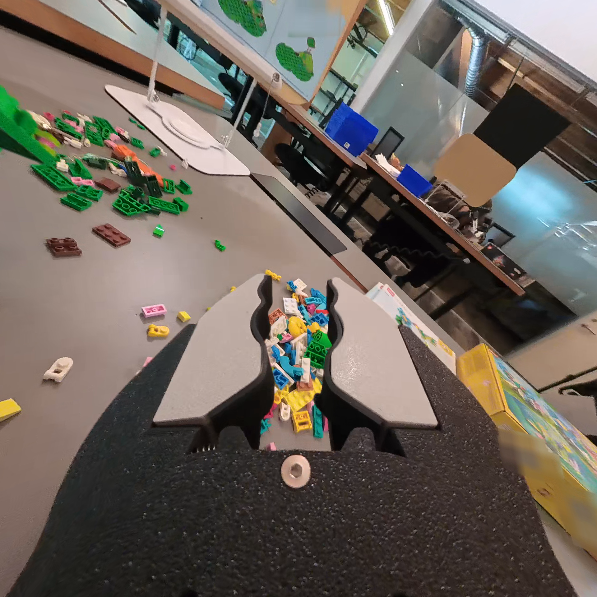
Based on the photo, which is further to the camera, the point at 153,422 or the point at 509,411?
the point at 509,411

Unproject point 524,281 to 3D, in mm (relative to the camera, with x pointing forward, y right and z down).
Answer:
(1589, 1435, -108)

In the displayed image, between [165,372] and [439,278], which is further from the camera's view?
[439,278]

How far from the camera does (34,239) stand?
0.186 metres

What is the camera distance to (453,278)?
3.636m

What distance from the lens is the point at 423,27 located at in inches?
115.65

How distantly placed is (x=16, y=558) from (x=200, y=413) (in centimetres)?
12.1

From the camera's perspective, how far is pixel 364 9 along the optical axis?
3507 millimetres

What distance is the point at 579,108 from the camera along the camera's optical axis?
8.323 ft

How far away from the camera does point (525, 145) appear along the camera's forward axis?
1161 millimetres

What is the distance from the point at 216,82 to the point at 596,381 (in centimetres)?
482.5

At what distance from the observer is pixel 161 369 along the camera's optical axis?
75mm

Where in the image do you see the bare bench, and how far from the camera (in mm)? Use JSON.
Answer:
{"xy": [97, 290], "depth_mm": 188}

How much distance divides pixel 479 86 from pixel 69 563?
14.414 feet

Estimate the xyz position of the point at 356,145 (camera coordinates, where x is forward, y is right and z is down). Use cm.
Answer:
(192.7, 44.8, -117.6)

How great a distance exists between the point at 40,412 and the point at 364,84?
4370 mm

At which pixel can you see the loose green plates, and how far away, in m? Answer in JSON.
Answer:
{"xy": [129, 200], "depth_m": 0.264}

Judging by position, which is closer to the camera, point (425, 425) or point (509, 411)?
point (425, 425)

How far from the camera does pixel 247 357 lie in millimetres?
79
